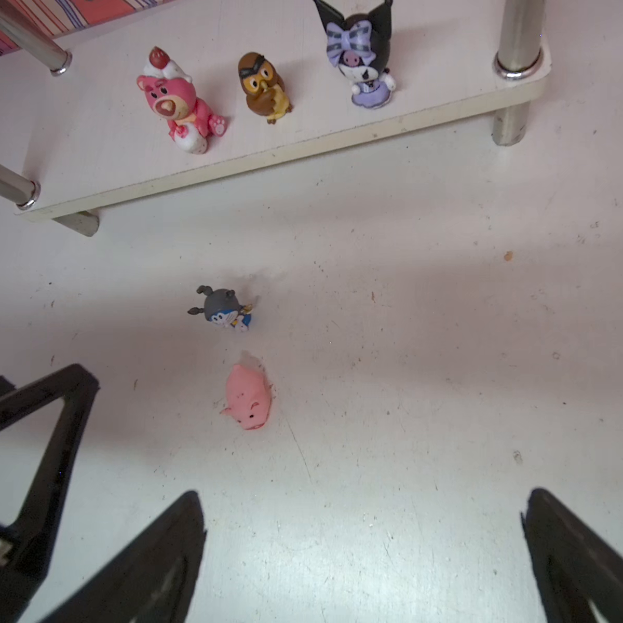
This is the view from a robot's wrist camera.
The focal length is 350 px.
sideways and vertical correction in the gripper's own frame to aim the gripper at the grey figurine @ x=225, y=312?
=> 0.118 meters left and 0.045 meters down.
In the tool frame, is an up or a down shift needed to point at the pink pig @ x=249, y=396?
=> Down.
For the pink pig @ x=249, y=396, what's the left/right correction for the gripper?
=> 0.092 meters left.
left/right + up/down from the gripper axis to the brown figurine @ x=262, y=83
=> 0.075 meters left and 0.113 meters up.
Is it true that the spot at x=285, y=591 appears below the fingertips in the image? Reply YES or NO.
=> YES.
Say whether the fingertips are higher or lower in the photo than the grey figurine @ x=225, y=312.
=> Lower.
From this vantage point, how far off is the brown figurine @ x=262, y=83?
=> 0.257 meters.
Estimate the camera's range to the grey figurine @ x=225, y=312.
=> 0.295 meters.
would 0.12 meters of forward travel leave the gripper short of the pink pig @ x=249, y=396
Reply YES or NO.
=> YES.
